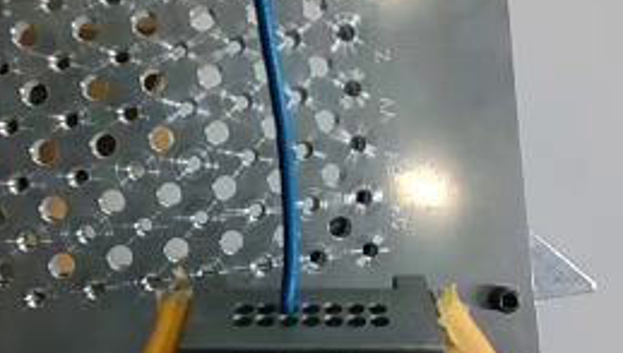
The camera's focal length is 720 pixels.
Q1. What distance is the spot at column 311, row 190 from the camera at? Report lengths in m. Leave out the unit.
A1. 0.264

Q2. Estimate depth: the spot at column 429, row 61. Report lengths in m. Leave out the unit.
A2. 0.270

Q3. Camera-to-spot at column 169, row 116 range? Report lengths in m. Leave out the unit.
A3. 0.256

Q4. Tell me the distance from the viewpoint to the spot at column 576, row 8. Report lengths in m. Leave out the unit.
A4. 0.296

Q5. How far does the spot at column 99, row 241 lie from the point of view of this shot? Report lengths in m. Leave out the unit.
A5. 0.253

Q6. depth of the spot at column 102, row 66
Report lengths in m. Leave out the unit.
A6. 0.252

